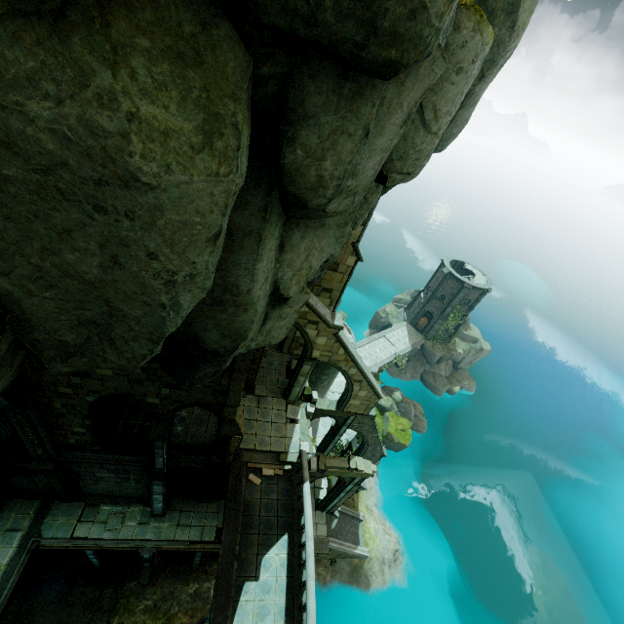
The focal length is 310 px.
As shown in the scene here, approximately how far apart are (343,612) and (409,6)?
33855 mm

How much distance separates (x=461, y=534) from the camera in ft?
116

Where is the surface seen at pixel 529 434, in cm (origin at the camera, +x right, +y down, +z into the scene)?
(3617, 2031, 5178)

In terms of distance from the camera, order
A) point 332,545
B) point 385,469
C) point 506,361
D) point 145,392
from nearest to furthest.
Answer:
point 145,392 → point 332,545 → point 385,469 → point 506,361

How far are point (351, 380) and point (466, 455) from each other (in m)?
38.9

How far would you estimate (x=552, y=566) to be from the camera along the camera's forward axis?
36.7m

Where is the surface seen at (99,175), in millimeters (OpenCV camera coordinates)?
(-1943, -1255, 2859)

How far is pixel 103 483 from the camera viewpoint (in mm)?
18375

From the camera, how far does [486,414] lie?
51969 mm

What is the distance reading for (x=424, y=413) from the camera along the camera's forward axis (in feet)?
143

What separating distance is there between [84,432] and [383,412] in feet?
96.1

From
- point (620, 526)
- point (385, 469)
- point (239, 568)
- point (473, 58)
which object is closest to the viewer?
point (473, 58)

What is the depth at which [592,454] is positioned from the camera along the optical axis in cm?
5044

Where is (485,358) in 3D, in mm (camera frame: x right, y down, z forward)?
(37615, 10066, 67812)

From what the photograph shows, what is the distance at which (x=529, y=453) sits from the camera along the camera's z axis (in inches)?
1959

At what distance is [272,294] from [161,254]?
11.7 feet

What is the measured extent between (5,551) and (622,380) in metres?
99.4

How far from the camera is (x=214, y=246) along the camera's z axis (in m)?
4.07

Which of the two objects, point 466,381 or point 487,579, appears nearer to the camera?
point 487,579

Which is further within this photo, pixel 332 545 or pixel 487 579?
pixel 487 579

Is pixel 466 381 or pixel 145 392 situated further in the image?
pixel 466 381

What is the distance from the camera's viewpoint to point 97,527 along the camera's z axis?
18.6 metres

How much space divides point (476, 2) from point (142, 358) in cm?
930
